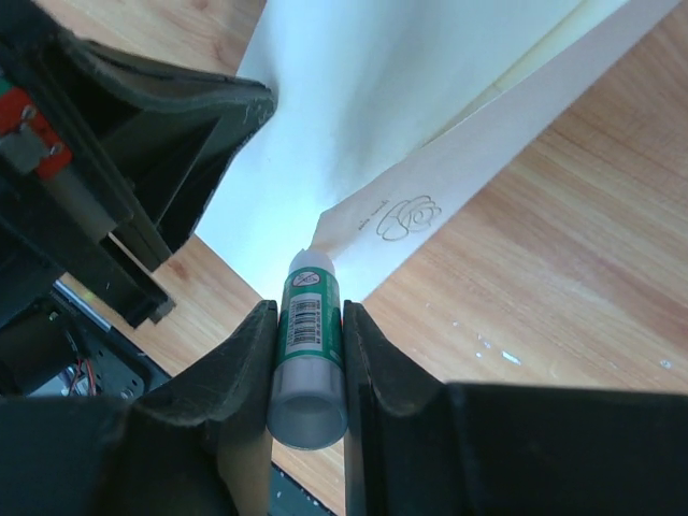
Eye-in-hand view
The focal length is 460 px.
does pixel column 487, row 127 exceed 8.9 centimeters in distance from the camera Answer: Yes
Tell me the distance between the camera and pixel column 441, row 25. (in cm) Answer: 16
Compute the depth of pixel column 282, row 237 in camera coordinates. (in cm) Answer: 23
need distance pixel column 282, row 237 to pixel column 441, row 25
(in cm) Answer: 12
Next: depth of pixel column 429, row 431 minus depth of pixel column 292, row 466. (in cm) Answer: -29
